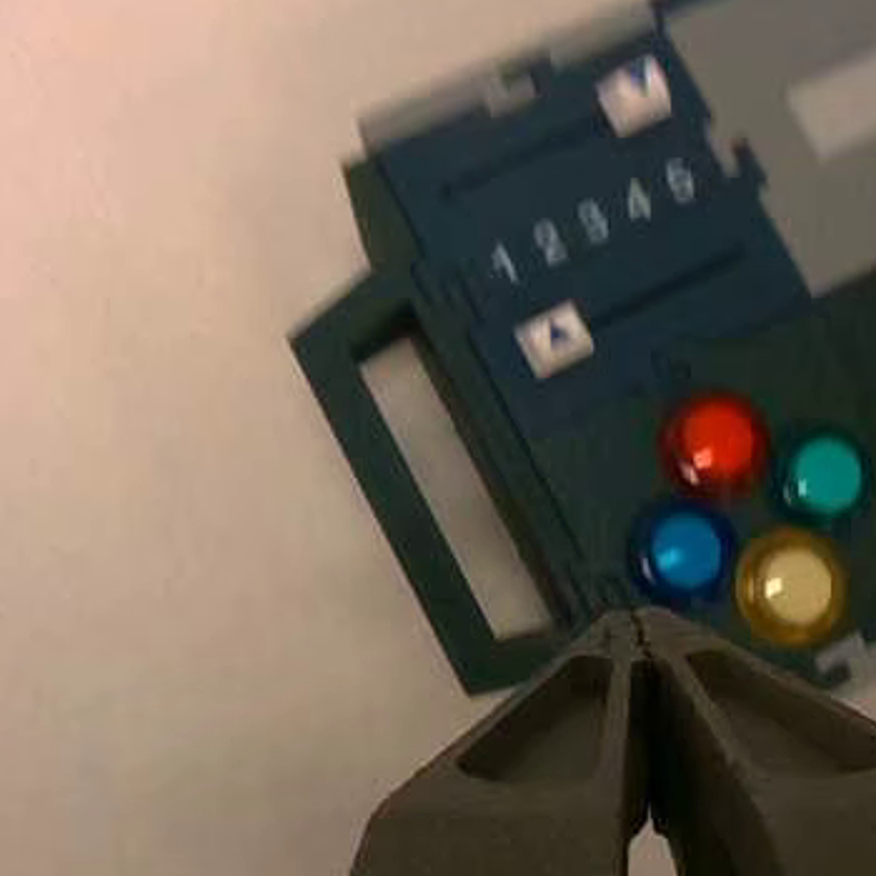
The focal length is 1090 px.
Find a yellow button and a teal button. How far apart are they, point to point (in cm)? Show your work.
Yellow button: pixel (787, 584), depth ≈ 30.8 cm
Teal button: pixel (824, 471), depth ≈ 31.2 cm
Offset in the image plane ≈ 3.4 cm
Depth offset = 31.2 - 30.8 = 0.4 cm
Total distance = sqrt(offset in the image plane^2 + depth offset^2) = sqrt(3.4^2 + 0.4^2) = 3.4 cm
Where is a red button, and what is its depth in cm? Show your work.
Pixel: (714, 444)
Edge pixels: (662, 444), (767, 444)
Span in the image = 767 - 662 = 105 px
Actual span ≈ 3.0 cm
Depth = focal length * actual span / span in the image = 1090 * 3.0 / 105 = 31.1 cm
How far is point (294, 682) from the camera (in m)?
0.383
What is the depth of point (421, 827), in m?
0.080
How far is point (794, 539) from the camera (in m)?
0.316
